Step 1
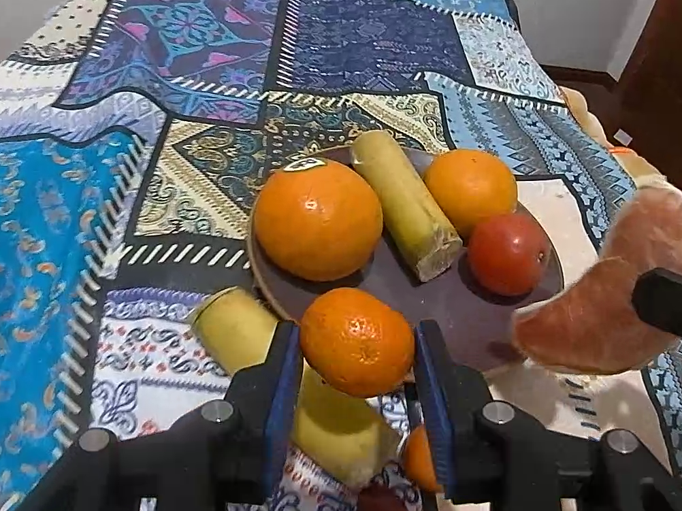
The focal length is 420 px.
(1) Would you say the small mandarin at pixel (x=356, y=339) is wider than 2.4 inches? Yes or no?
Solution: No
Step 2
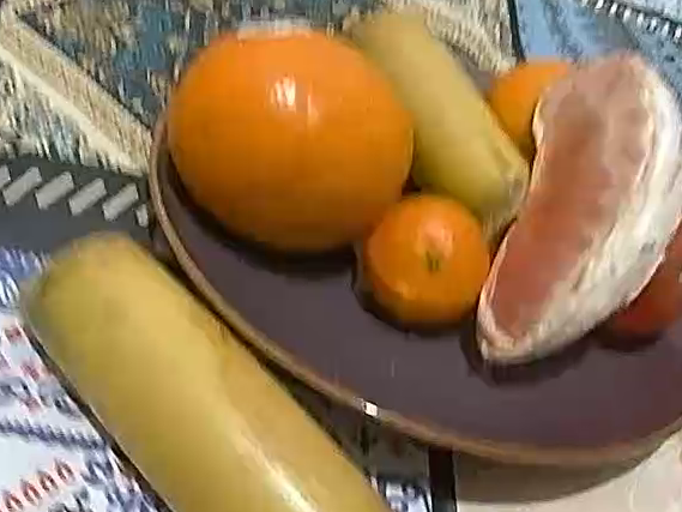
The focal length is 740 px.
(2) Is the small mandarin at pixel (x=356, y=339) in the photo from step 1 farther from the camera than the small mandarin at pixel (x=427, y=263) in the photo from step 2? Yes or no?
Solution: No
